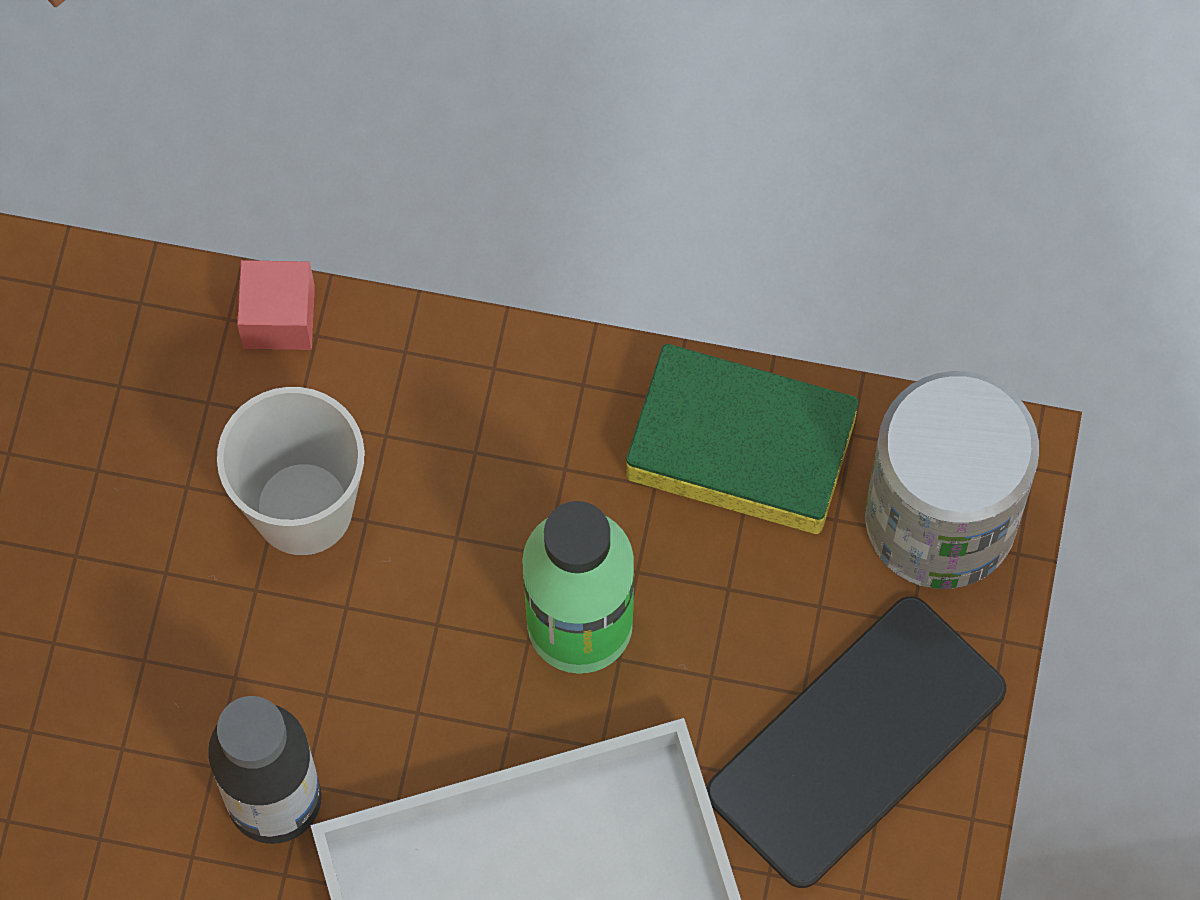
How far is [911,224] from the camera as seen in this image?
2.691m

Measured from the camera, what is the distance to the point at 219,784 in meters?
1.767

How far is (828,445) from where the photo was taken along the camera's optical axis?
1873 millimetres

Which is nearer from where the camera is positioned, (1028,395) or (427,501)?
(427,501)

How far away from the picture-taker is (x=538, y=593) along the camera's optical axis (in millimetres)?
1775

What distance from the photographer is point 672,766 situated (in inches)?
72.71

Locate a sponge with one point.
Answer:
(741,438)

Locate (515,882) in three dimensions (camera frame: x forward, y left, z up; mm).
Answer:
(1828, 40, -203)

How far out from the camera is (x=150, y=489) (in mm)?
1897

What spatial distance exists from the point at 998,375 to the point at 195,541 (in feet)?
2.959

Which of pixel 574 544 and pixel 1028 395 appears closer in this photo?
pixel 574 544

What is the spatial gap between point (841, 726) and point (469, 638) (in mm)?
183

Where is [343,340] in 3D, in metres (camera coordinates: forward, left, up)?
(1.922, 0.127, 0.054)

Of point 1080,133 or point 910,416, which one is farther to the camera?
point 1080,133

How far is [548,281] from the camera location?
2.678 meters

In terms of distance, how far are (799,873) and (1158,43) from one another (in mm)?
1074

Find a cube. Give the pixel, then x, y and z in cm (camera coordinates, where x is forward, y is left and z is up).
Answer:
[276,305], at (189.2, 15.7, 7.0)

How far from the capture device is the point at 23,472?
1.900 meters

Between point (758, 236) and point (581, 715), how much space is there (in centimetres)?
88.2
